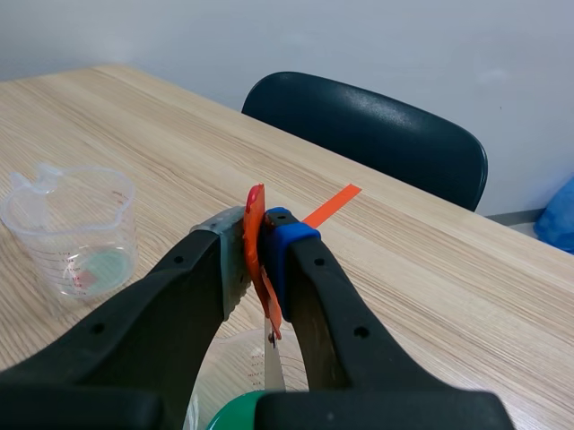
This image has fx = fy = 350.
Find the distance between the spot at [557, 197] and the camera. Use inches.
Estimated at 61.7 in.
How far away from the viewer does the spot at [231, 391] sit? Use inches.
9.9 in.
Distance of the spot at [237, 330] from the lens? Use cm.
About 29.9 cm.
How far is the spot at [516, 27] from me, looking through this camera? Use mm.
The depth is 1017 mm.
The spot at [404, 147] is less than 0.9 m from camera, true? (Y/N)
Y.
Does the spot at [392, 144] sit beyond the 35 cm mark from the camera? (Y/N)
Y.
